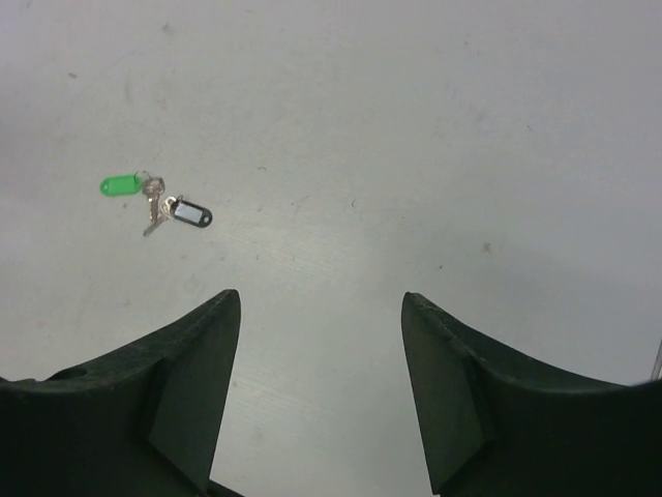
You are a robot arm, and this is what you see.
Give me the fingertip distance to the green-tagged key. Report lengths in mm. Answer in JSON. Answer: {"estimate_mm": 401}
